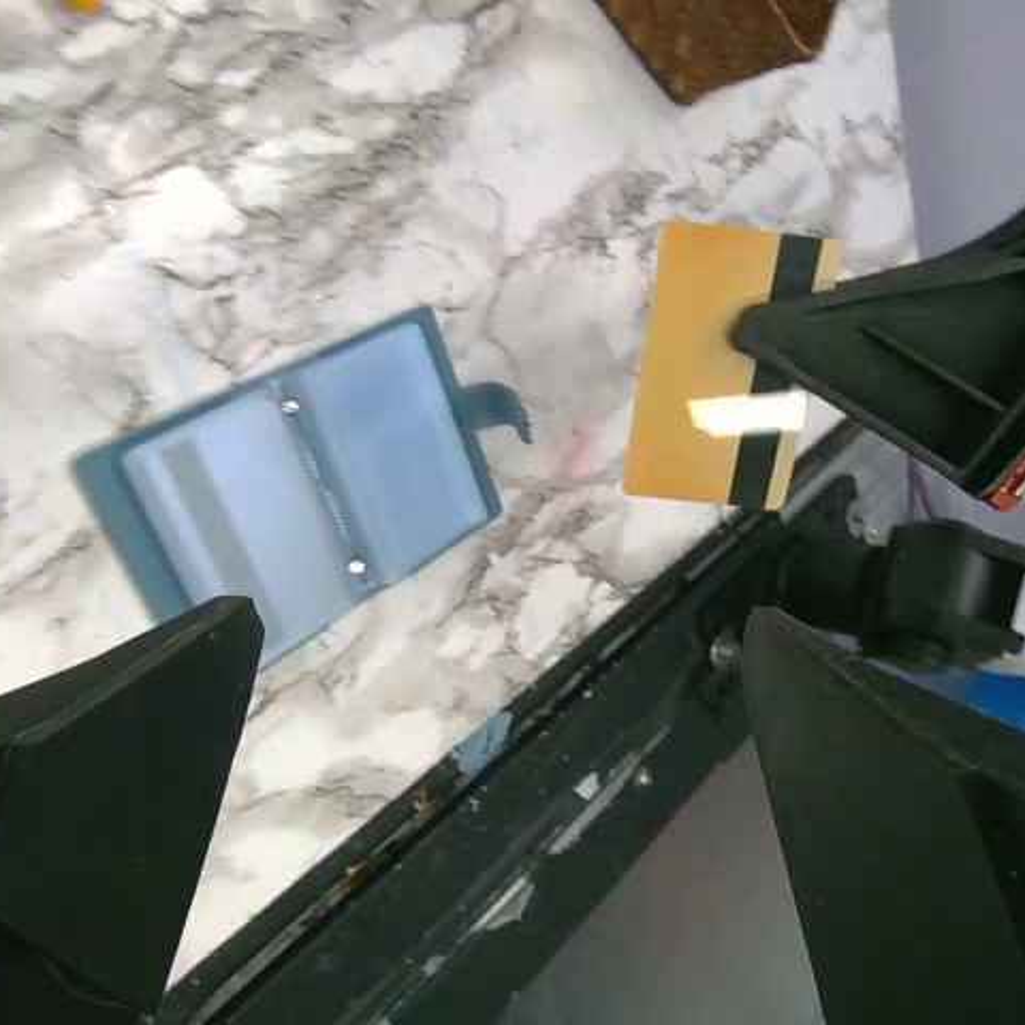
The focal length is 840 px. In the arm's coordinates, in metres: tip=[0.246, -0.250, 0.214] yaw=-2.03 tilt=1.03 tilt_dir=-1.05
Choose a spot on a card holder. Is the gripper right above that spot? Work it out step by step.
Card holder: pixel (295, 492)
Going straight down, the gripper lands at: (134, 542)
Gap right in the picture ~ 0.057 m
Gap up in the picture ~ 0.016 m
Picture right, in the arm's axes = (cos(yaw), sin(yaw)) = (cos(-2.03), sin(-2.03)) = (-0.443, -0.896)
Picture up, in the arm's axes = (-sin(yaw), cos(yaw)) = (0.896, -0.443)
Move = gap right * picture right + gap up * picture up = 0.057 * (-0.443, -0.896) + 0.016 * (0.896, -0.443) = (-0.011, -0.058) m
New position = tip + move = (0.246, -0.250) + (-0.011, -0.058) = (0.235, -0.308) m
Distance to move = sqrt((-0.011)**2 + (-0.058)**2) = 0.059 m
Lined up (within 0.02 m)? 0.059 >= 0.02, so no
